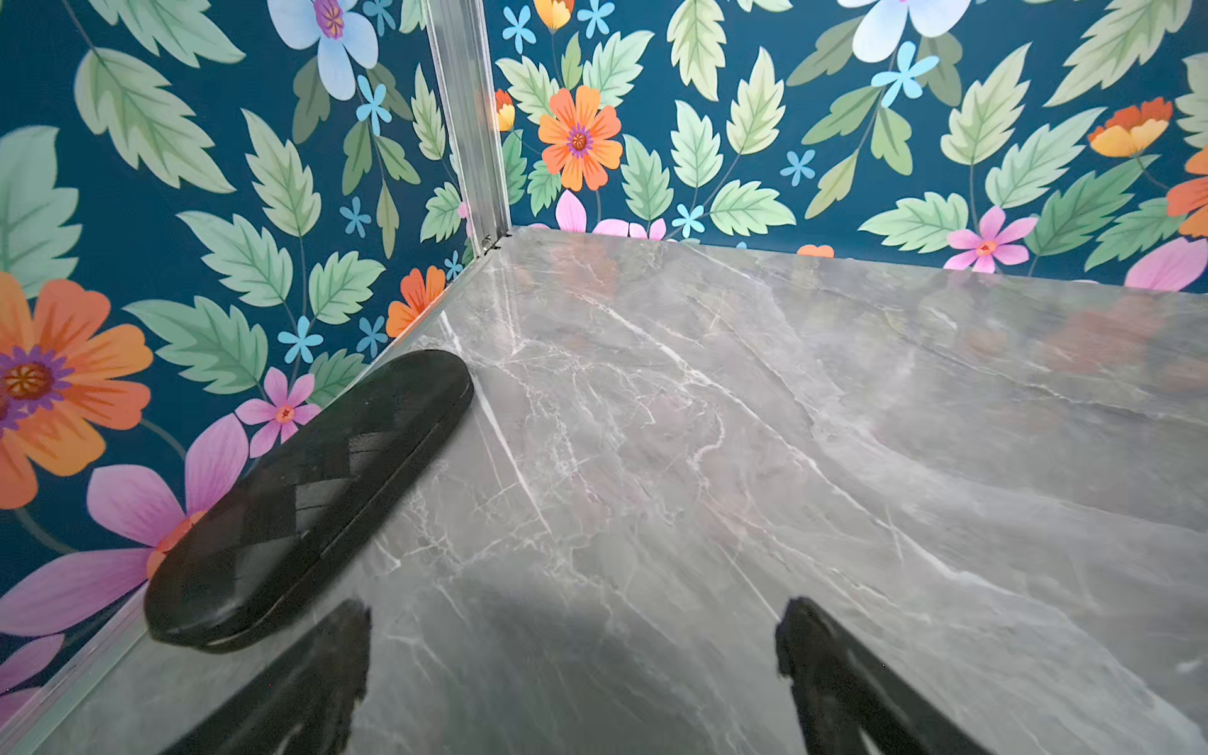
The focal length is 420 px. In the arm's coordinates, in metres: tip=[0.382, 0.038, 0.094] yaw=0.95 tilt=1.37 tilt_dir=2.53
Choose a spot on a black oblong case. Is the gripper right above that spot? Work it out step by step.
Black oblong case: pixel (274, 541)
Where the gripper would land: (591, 735)
Offset right in the picture ≈ -0.124 m
Offset up in the picture ≈ 0.051 m
Picture right, in the arm's axes = (cos(yaw), sin(yaw)) = (cos(0.95), sin(0.95)) = (0.582, 0.813)
Picture up, in the arm's axes = (-sin(yaw), cos(yaw)) = (-0.813, 0.582)
Move = offset right × picture right + offset up × picture up = -0.124 × (0.582, 0.813) + 0.051 × (-0.813, 0.582) = (-0.114, -0.071) m
Target = tip + move = (0.382, 0.038) + (-0.114, -0.071) = (0.268, -0.033) m
Distance to move = √((-0.114)² + (-0.071)²) = 0.134 m
Lined up (within 0.02 m)? 0.134 ≥ 0.02, so no
